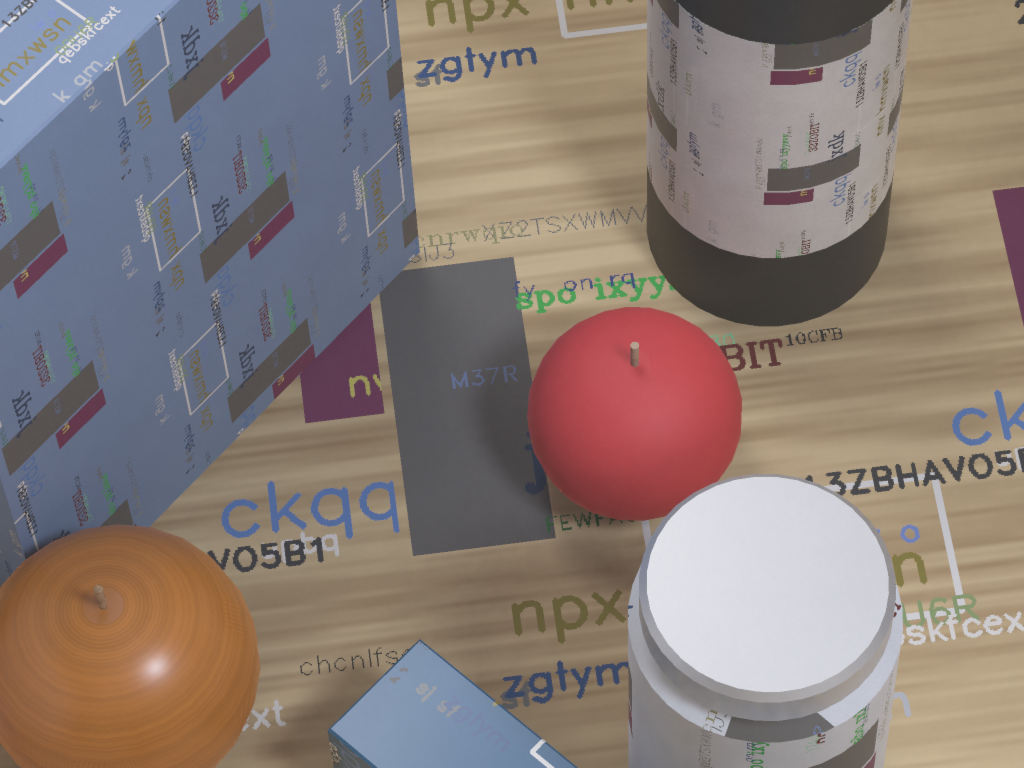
What's the range from the camera to the jar at 763,632? Reply in plain English.
Answer: From the viewpoint of this photo, the jar at 763,632 is 37.0 in away.
Of the two, point 405,15 and point 91,418, which one is farther back? Reply in plain English.
Answer: Of point 405,15 and point 91,418, the more remote from the camera is point 405,15.
I'd like the distance from the camera to point 136,758. Reply in plain English.
Answer: From the viewpoint of this photo, point 136,758 is 40.0 in away.
Find which of point 3,727 and point 910,89 lies farther from the camera. Reply in plain English.
Answer: Between point 3,727 and point 910,89, the greater distance from the camera belongs to point 910,89.
From point 502,665, how far is the jar at 763,632? Reply in plain English.
Answer: As the crow flies, point 502,665 to the jar at 763,632 is 6.4 in.
how far away is point 136,758 from point 405,15
Reply in plain English.
Answer: Measured point to point, point 405,15 and point 136,758 are 11.9 in apart.
What distance is point 9,674 from the camera at? Reply in plain English.
Answer: In camera coordinates, point 9,674 has a depth of 40.1 in.
